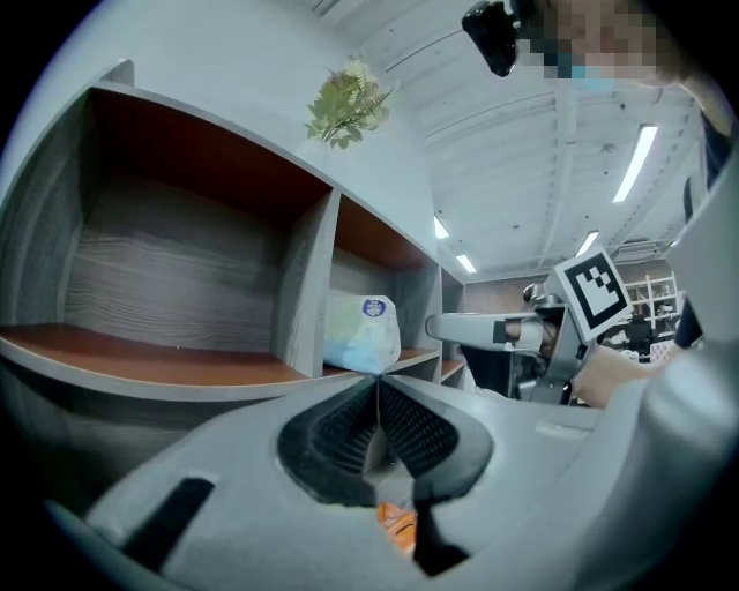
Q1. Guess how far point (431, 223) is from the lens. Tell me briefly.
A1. Looks like 748 millimeters.

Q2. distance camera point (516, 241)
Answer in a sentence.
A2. I'd estimate 2714 millimeters.

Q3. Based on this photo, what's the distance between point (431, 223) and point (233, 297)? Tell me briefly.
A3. Estimated: 788 millimeters.

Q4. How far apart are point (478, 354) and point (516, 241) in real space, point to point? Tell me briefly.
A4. Looks like 3816 millimeters.

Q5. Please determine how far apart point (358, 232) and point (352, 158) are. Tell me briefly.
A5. About 282 millimeters apart.

